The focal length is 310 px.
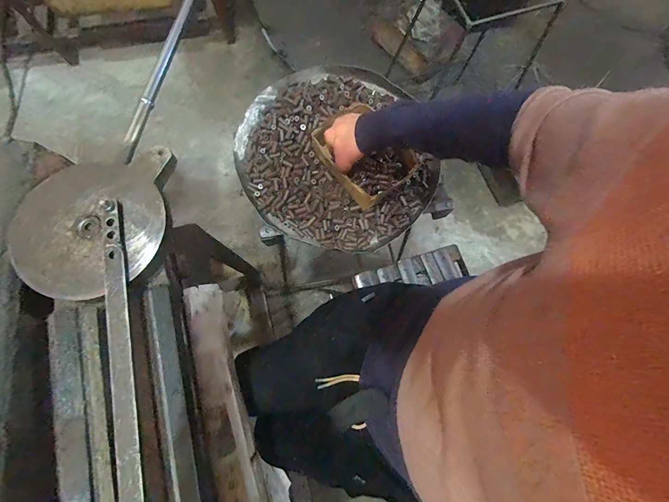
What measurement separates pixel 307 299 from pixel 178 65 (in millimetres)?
1205

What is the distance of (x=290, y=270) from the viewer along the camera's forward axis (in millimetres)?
1239

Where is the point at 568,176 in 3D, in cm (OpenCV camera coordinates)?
(18.4, -5.9, 24.0)

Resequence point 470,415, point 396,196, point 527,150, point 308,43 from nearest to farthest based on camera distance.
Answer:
1. point 470,415
2. point 527,150
3. point 396,196
4. point 308,43

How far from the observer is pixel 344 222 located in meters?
0.572

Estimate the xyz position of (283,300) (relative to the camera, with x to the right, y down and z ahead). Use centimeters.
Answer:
(-19.7, 19.4, 119.0)

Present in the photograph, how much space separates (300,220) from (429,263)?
1.003 ft

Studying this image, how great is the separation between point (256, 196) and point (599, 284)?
0.526m

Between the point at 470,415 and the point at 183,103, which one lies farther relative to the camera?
the point at 183,103

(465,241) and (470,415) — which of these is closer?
(470,415)

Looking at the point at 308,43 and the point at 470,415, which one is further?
the point at 308,43

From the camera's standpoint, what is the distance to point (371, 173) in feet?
1.772

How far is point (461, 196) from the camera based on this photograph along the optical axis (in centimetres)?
136.6

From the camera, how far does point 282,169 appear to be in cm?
58.7

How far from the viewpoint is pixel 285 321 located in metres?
1.170

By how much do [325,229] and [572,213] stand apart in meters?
0.401

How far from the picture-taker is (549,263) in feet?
0.712

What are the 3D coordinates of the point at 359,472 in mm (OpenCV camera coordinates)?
(43, 378, 521)

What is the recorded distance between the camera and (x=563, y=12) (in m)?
0.932

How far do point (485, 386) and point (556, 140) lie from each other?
9.03 inches

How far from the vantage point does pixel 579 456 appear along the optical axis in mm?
162

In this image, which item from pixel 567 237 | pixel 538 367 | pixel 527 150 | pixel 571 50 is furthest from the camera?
pixel 571 50

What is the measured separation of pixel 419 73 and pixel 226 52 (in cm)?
94.4
